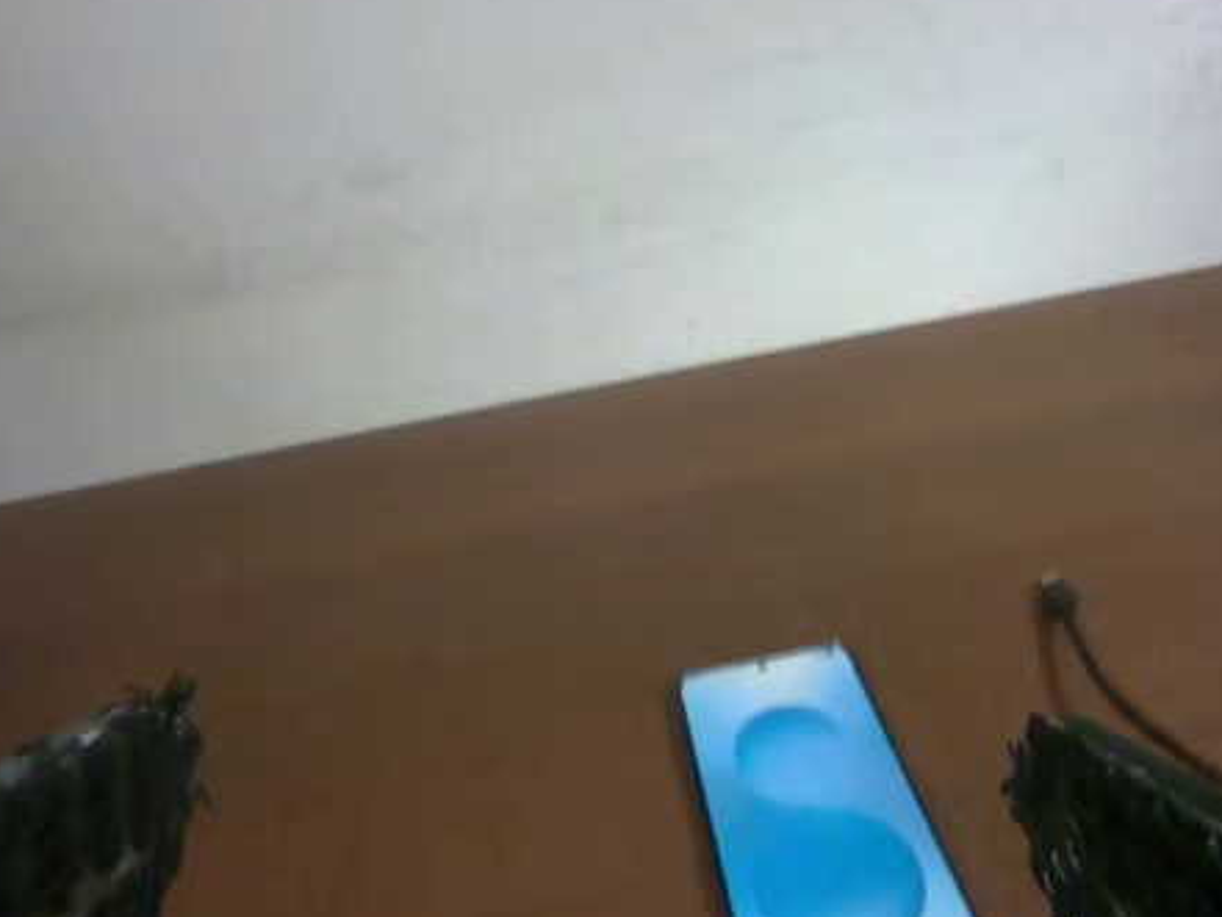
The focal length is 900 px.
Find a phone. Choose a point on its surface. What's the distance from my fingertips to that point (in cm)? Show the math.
Where the fingertips would meet: pixel (614, 756), depth ≈ 9.5 cm
Phone: pixel (832, 860), depth ≈ 30.4 cm
Forward = object depth - fingertip depth = 30.4 - 9.5 = 20.9 cm
Right of the fingertips ≈ 7.2 cm
Down from the fingertips ≈ 11.0 cm
Distance = √(forward² + right² + down²) = √(20.9² + 7.2² + 11.0²) = 24.7 cm
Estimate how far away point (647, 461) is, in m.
0.56
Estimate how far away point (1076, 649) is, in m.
0.38
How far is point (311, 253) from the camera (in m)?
0.57
